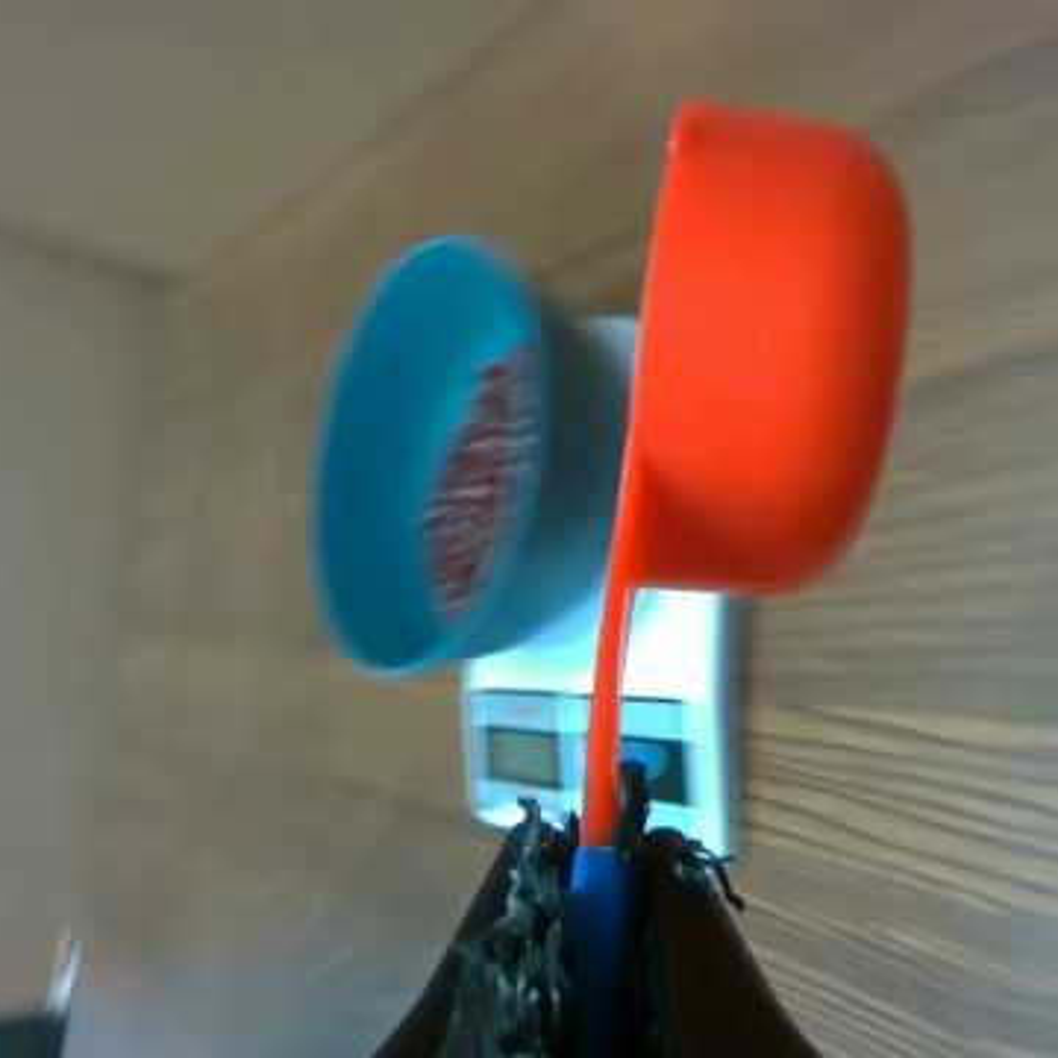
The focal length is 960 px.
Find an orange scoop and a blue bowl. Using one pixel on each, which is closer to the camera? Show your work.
Orange scoop: pixel (774, 304), depth ≈ 9.9 cm
Blue bowl: pixel (454, 312), depth ≈ 40.7 cm
Depths: 9.9 < 40.7
Answer: orange scoop
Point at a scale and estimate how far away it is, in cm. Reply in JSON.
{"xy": [527, 686], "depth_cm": 41.8}
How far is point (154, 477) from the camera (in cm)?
96.9
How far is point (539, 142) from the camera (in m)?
0.52
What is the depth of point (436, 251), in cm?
36.5
